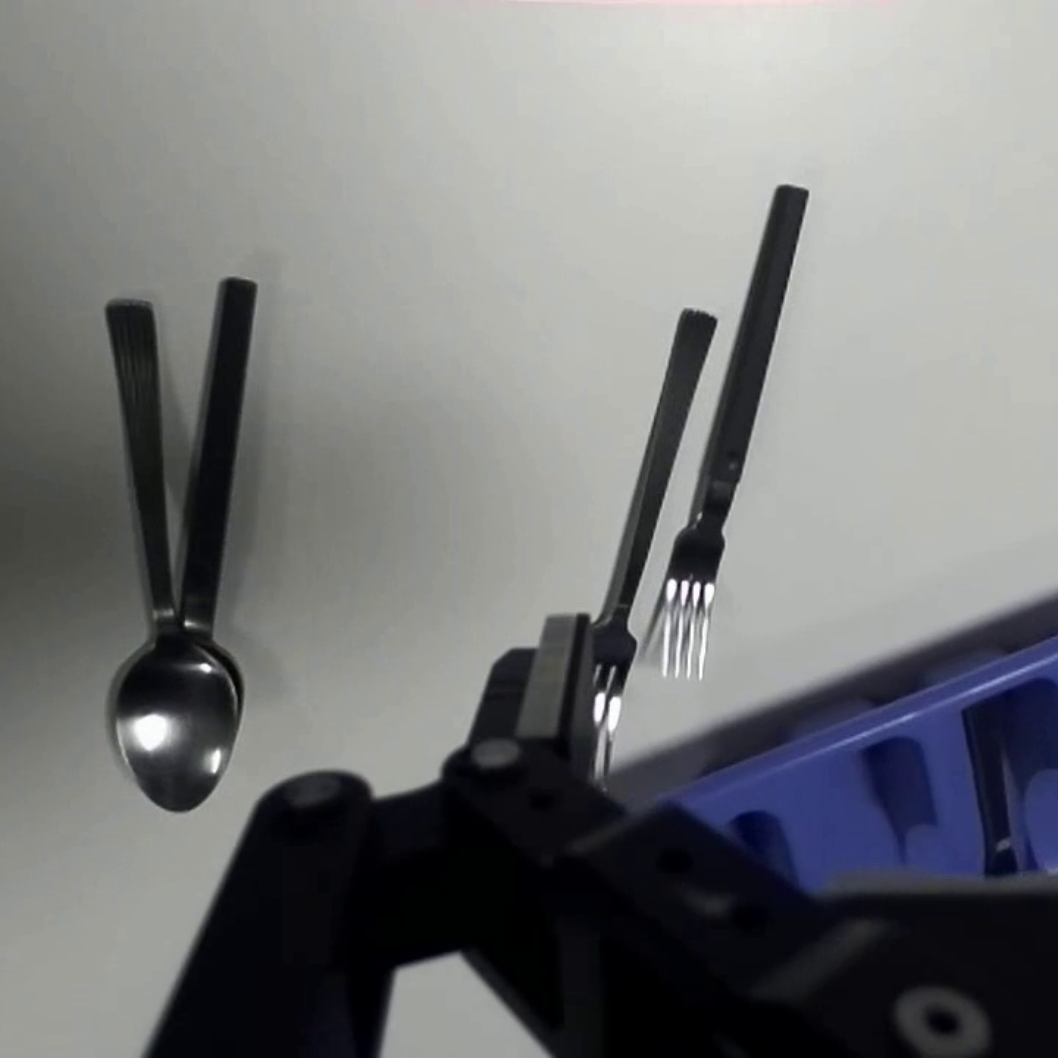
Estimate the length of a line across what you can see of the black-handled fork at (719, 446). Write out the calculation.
Physical span ~ 20.2 cm
Edge pixels: (670, 675), (776, 188)
Span in the image = sqrt((776 - 670)**2 + (675 - 188)**2) = 498 px
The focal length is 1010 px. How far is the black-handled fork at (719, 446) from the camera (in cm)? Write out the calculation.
Distance from the camera = focal length * physical span / span in the image = 1010 * 20.2 / 498 = 41.0 cm
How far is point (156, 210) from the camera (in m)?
0.321
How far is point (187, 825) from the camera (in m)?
0.403
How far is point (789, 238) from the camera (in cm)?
37.1
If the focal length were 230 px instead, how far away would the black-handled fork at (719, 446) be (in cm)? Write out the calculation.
Distance from the camera = focal length * physical span / span in the image = 230 * 20.2 / 498 = 9.3 cm
